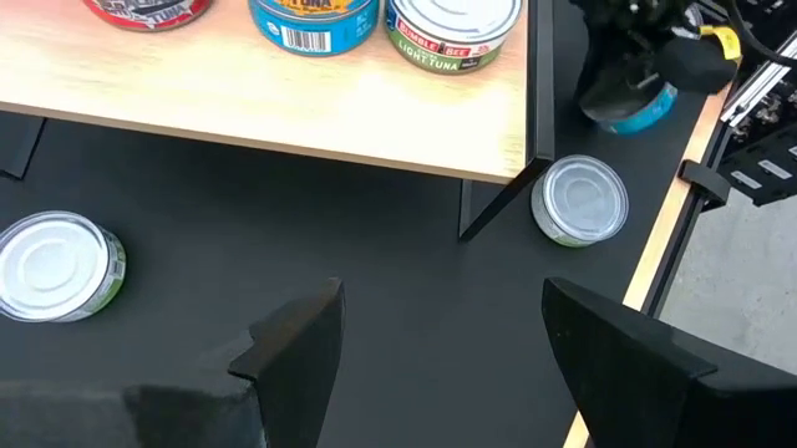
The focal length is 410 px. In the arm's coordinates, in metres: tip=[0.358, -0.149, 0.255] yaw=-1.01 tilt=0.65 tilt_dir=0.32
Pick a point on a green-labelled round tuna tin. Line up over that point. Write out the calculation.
Green-labelled round tuna tin: pixel (446, 32)
Spot straight below the gripper: (361, 331)
Gap right in the image ~ 0.030 m
Gap up in the image ~ 0.162 m
Image right, in the arm's axes = (cos(yaw), sin(yaw)) = (cos(-1.01), sin(-1.01)) = (0.532, -0.847)
Image up, in the arm's axes = (-sin(yaw), cos(yaw)) = (0.847, 0.532)
Move = gap right * image right + gap up * image up = 0.030 * (0.532, -0.847) + 0.162 * (0.847, 0.532) = (0.153, 0.061) m
Target = tip + move = (0.358, -0.149) + (0.153, 0.061) = (0.511, -0.088) m
Length of the move = sqrt(0.153**2 + 0.061**2) = 0.165 m
Lined up already (within 0.02 m)? 0.165 >= 0.02, so no
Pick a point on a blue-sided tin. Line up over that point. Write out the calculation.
Blue-sided tin: pixel (311, 35)
Spot straight below the gripper: (361, 331)
Gap right in the image ~ -0.047 m
Gap up in the image ~ 0.163 m
Image right, in the arm's axes = (cos(yaw), sin(yaw)) = (cos(-1.01), sin(-1.01)) = (0.532, -0.847)
Image up, in the arm's axes = (-sin(yaw), cos(yaw)) = (0.847, 0.532)
Move = gap right * image right + gap up * image up = -0.047 * (0.532, -0.847) + 0.163 * (0.847, 0.532) = (0.113, 0.127) m
Target = tip + move = (0.358, -0.149) + (0.113, 0.127) = (0.471, -0.022) m
Length of the move = sqrt(0.113**2 + 0.127**2) = 0.170 m
Lined up already (within 0.02 m)? 0.170 >= 0.02, so no
